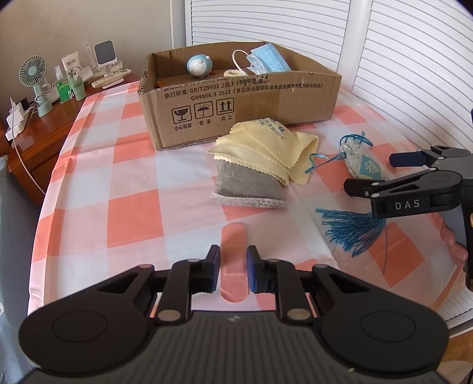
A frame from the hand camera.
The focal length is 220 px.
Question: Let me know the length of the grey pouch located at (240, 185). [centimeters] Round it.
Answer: 6 cm

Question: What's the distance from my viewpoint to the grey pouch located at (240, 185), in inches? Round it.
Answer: 8 in

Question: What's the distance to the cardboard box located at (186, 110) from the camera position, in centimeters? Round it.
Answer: 21 cm

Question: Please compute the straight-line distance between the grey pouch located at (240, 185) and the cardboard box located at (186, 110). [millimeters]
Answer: 100 mm

